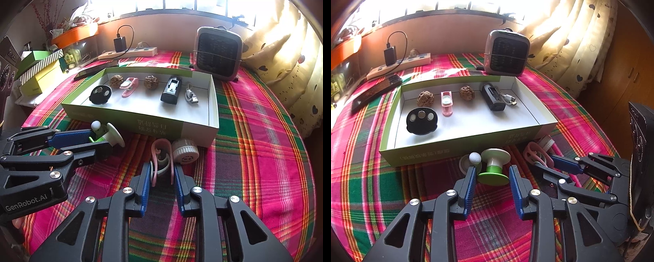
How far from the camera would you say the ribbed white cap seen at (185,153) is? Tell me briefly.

About 4.5 in.

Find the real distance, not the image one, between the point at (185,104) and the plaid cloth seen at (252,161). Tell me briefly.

I get 5.2 in.

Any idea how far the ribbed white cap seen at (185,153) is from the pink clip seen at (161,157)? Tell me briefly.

approx 1.0 in

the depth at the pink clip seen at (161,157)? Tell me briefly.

I'd say 5.0 in.

